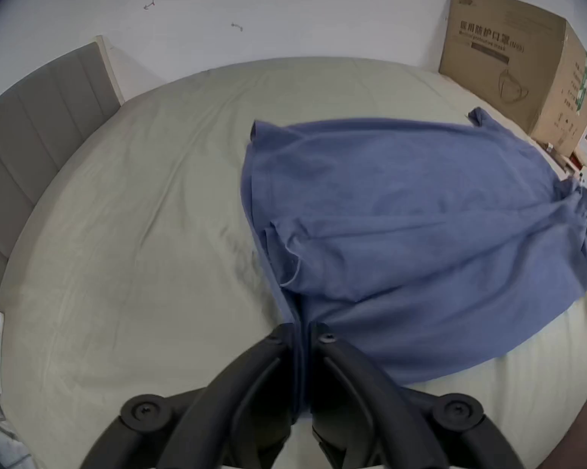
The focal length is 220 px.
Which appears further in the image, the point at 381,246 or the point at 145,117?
the point at 145,117

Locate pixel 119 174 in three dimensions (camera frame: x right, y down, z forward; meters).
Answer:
(-0.358, -0.124, 0.338)

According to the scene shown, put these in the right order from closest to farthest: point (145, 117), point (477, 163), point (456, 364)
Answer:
point (456, 364) < point (477, 163) < point (145, 117)

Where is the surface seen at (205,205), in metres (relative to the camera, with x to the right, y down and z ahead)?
(-0.099, -0.033, 0.229)

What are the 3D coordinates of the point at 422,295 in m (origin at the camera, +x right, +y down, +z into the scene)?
(0.093, 0.044, 0.134)

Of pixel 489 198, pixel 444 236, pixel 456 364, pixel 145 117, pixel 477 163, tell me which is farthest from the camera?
pixel 145 117

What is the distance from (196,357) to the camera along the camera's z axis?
132mm

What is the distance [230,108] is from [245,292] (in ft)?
1.464

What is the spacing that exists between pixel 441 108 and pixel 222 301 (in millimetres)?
557

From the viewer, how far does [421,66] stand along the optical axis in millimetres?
693

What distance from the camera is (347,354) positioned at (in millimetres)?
71

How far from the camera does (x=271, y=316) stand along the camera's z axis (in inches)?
5.83

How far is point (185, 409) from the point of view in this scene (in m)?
0.046

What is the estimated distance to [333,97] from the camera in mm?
405

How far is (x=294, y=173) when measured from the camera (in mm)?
224

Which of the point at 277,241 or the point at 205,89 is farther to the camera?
the point at 205,89

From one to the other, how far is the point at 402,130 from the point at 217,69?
841 mm

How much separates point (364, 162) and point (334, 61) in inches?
31.13

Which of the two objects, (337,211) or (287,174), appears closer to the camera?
(337,211)

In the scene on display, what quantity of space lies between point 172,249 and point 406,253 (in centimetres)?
21.5

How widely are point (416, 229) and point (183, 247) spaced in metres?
0.216

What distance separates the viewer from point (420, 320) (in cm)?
12.5

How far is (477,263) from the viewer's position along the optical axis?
0.466 feet
